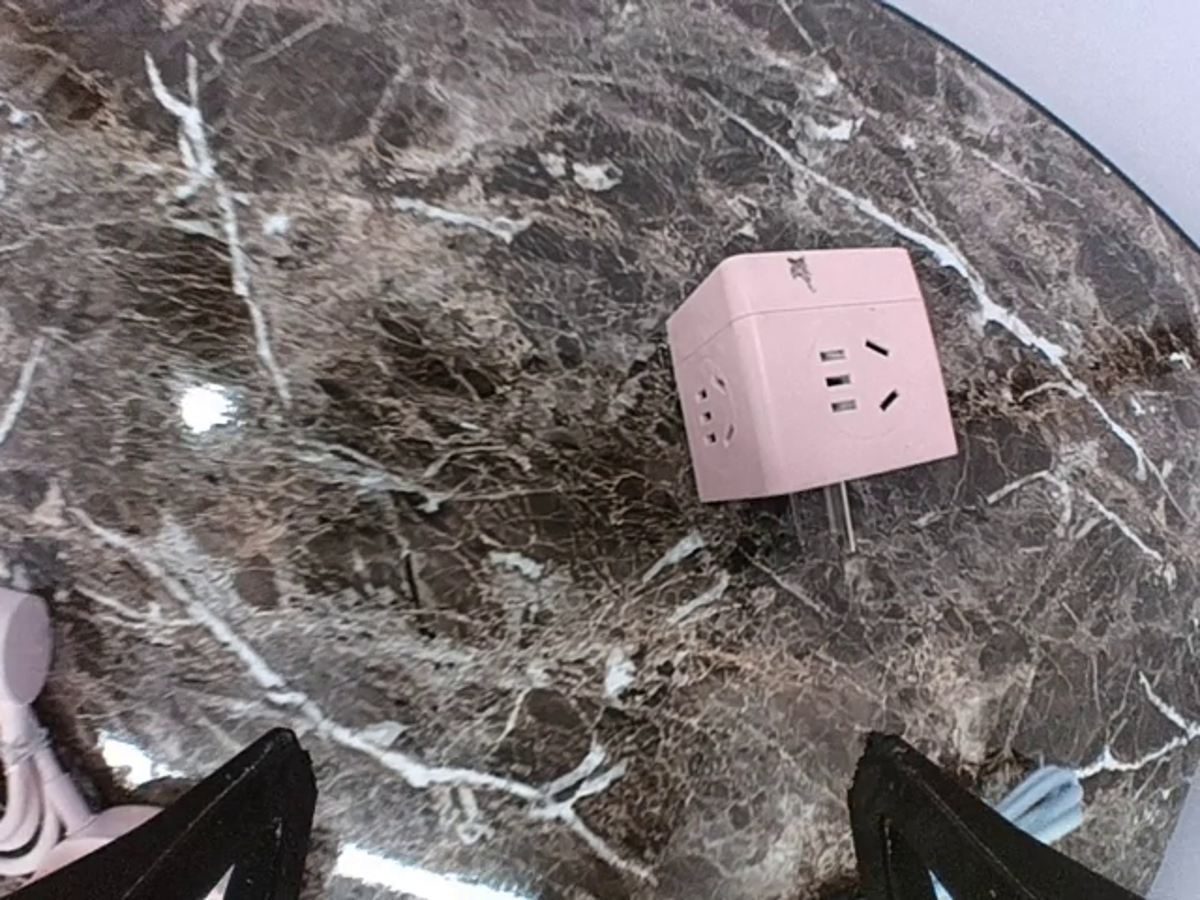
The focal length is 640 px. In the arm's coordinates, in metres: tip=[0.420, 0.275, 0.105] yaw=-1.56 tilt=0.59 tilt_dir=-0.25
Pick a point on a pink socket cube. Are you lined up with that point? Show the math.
Pink socket cube: at (801, 351)
Where the gripper would land: (532, 661)
Offset right in the image: about 0.059 m
Offset up in the image: about 0.081 m
Image right, in the arm's axes = (cos(yaw), sin(yaw)) = (cos(-1.56), sin(-1.56)) = (0.011, -1.000)
Image up, in the arm's axes = (-sin(yaw), cos(yaw)) = (1.000, 0.011)
Move = offset right * image right + offset up * image up = 0.059 * (0.011, -1.000) + 0.081 * (1.000, 0.011) = (0.082, -0.058) m
New position = tip + move = (0.420, 0.275) + (0.082, -0.058) = (0.502, 0.217) m
Distance to move = sqrt(0.082^2 + (-0.058)^2) = 0.100 m
Lined up (within 0.02 m)? 0.100 >= 0.02, so no
